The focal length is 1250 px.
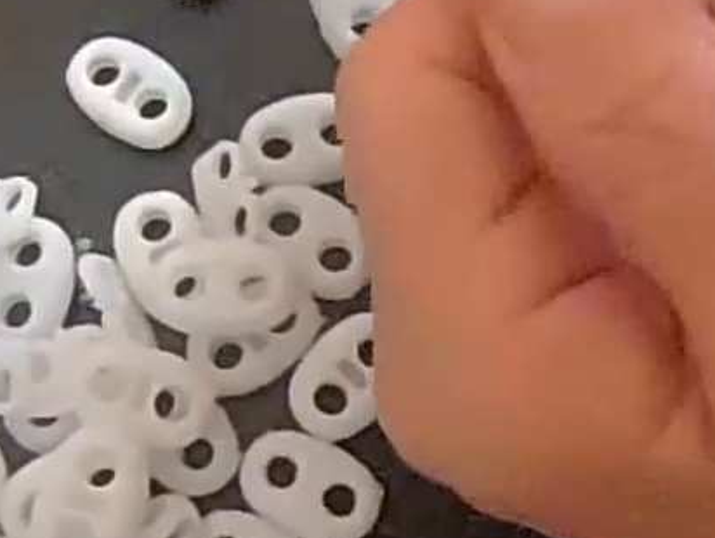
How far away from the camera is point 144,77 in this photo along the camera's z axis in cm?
21.1

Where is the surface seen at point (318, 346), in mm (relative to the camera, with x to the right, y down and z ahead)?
(-6, 12, 202)

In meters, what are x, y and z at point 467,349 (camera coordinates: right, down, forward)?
(0.012, 0.009, 0.137)

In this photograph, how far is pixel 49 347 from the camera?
0.197 m

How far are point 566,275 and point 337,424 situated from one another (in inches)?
2.98

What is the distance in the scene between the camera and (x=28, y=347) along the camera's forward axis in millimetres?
196

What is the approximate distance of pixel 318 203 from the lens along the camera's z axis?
0.209 meters

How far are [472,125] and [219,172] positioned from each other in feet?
0.240

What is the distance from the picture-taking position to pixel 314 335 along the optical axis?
0.665 ft

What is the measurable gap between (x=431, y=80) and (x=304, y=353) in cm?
6.8

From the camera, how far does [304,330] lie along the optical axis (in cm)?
20.3

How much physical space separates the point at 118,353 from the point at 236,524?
3.2 cm

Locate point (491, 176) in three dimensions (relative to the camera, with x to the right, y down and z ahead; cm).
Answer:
(1.5, -1.0, 14.2)

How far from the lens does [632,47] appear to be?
0.128 metres

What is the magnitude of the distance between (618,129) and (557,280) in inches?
0.69

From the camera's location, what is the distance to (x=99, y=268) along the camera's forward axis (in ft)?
0.656

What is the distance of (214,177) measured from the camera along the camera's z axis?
0.683 feet
